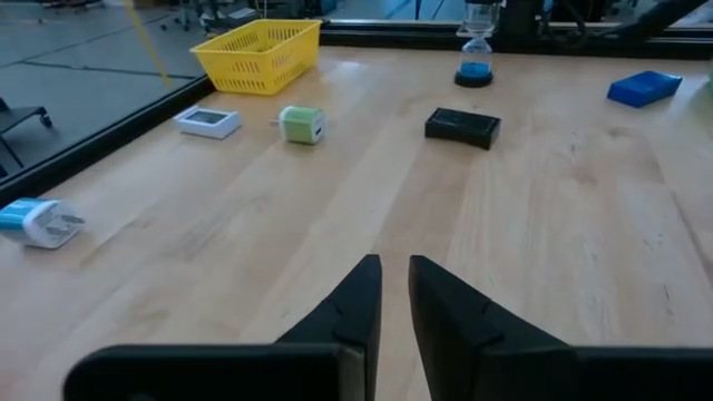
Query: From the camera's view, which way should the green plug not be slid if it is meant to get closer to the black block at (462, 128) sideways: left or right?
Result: Left.
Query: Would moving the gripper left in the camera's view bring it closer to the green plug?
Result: Yes.
